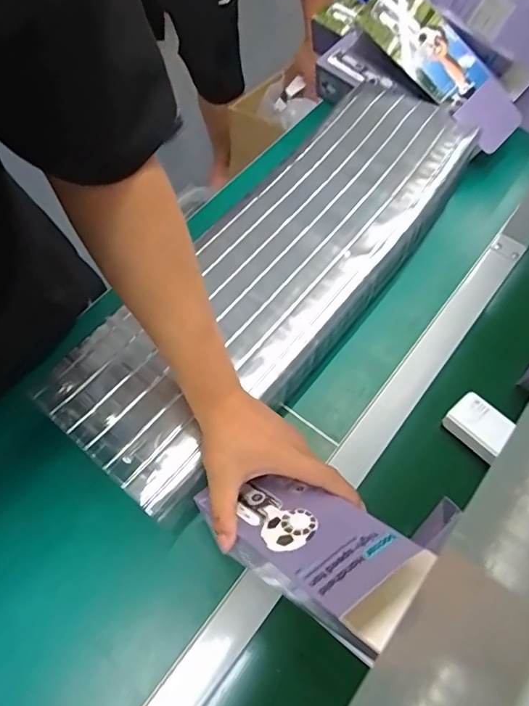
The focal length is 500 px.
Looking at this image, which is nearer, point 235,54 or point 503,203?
point 503,203

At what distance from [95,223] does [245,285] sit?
0.201 m

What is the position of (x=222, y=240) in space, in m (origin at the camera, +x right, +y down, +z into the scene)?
(-0.049, -0.129, 0.573)

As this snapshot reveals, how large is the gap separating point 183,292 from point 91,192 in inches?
3.73

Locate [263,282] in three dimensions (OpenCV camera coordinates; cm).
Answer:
(-0.1, -7.5, 53.4)

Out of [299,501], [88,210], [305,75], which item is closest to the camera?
[88,210]

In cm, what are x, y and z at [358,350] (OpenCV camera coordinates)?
(11.5, -0.3, 60.9)

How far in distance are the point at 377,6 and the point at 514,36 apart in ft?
0.655

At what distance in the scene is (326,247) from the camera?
22.11 inches

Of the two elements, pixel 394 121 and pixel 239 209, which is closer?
pixel 239 209

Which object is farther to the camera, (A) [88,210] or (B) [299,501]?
(B) [299,501]

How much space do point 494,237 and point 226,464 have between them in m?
0.487

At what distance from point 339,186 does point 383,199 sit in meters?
0.055

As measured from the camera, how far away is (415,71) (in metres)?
0.680

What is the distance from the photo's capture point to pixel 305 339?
51.3cm

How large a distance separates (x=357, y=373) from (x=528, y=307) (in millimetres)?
284

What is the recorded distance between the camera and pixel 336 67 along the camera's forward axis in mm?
731

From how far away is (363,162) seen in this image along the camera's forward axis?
62.0cm

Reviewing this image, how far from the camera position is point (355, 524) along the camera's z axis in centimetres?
36.5

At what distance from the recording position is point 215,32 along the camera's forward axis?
1.150 meters

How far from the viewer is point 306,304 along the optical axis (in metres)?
0.530

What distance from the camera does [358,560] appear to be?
33.1cm

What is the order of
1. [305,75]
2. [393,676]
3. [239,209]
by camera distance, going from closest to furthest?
[393,676]
[239,209]
[305,75]
